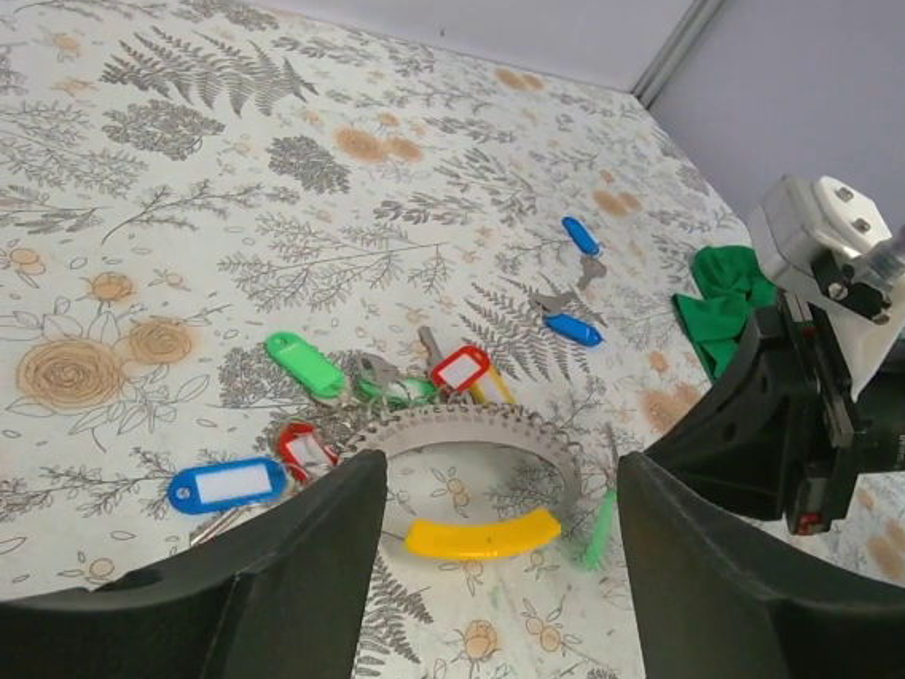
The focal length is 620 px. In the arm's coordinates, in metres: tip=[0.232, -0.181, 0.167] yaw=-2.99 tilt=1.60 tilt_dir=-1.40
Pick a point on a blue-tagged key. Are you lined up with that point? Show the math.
Blue-tagged key: at (230, 483)
Spot straight below the gripper: (325, 658)
Error right in the picture ~ -0.057 m
Error up in the picture ~ 0.065 m
Picture right, in the arm's axes = (cos(yaw), sin(yaw)) = (cos(-2.99), sin(-2.99)) = (-0.989, -0.151)
Picture up, in the arm's axes = (-sin(yaw), cos(yaw)) = (0.151, -0.989)
Move = error right * picture right + error up * picture up = -0.057 * (-0.989, -0.151) + 0.065 * (0.151, -0.989) = (0.066, -0.056) m
Target = tip + move = (0.232, -0.181) + (0.066, -0.056) = (0.298, -0.237) m
Distance to move = sqrt(0.066**2 + (-0.056)**2) = 0.087 m
Lined up (within 0.02 m)? 0.087 >= 0.02, so no
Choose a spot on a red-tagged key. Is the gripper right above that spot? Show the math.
Red-tagged key: at (297, 445)
Spot straight below the gripper: (325, 658)
Error right in the picture ~ -0.034 m
Error up in the picture ~ 0.090 m
Picture right, in the arm's axes = (cos(yaw), sin(yaw)) = (cos(-2.99), sin(-2.99)) = (-0.989, -0.151)
Picture up, in the arm's axes = (-sin(yaw), cos(yaw)) = (0.151, -0.989)
Move = error right * picture right + error up * picture up = -0.034 * (-0.989, -0.151) + 0.090 * (0.151, -0.989) = (0.047, -0.084) m
Target = tip + move = (0.232, -0.181) + (0.047, -0.084) = (0.279, -0.265) m
Distance to move = sqrt(0.047**2 + (-0.084)**2) = 0.096 m
Lined up (within 0.02 m)? 0.096 >= 0.02, so no
